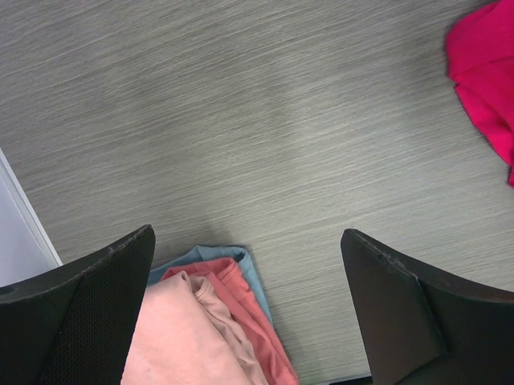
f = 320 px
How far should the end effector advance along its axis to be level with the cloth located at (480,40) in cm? 20.2 centimeters
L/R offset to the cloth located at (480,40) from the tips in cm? 20.5 centimeters right
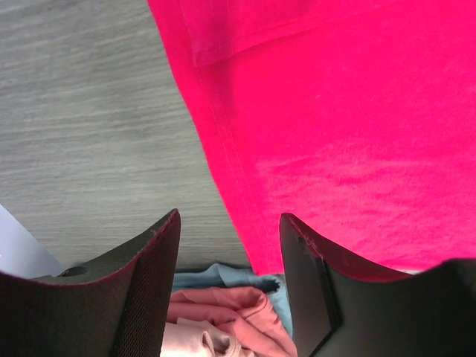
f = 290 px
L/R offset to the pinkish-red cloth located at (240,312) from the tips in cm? 0.5 centimeters right
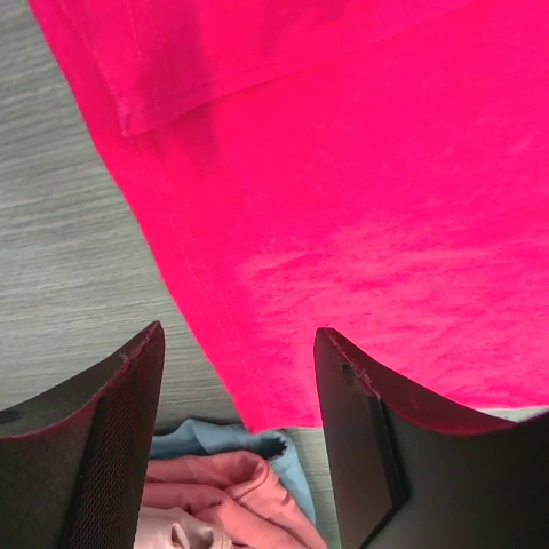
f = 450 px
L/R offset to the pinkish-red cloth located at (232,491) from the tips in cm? 0.8 centimeters left
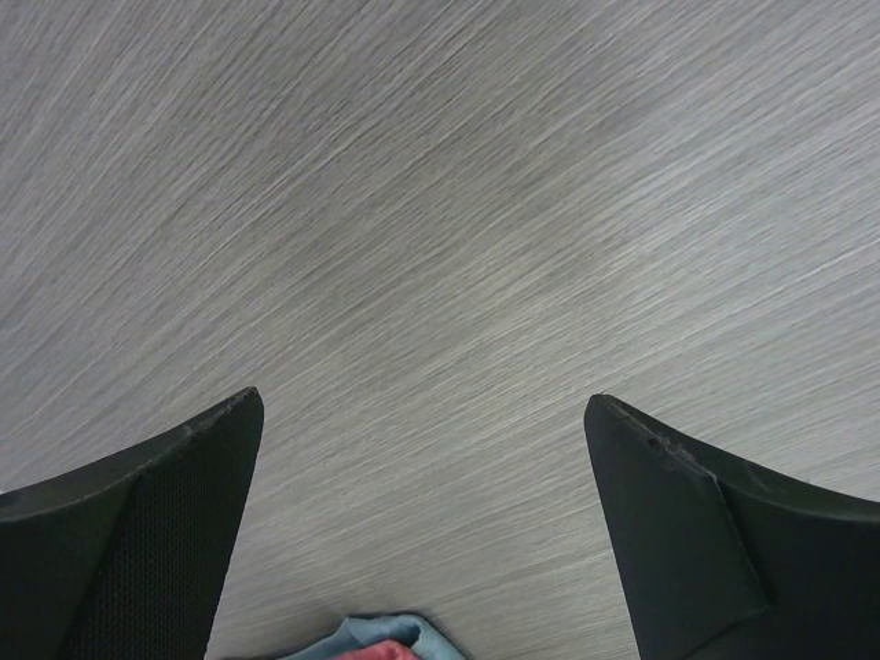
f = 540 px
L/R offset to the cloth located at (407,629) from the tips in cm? 2.0 centimeters left
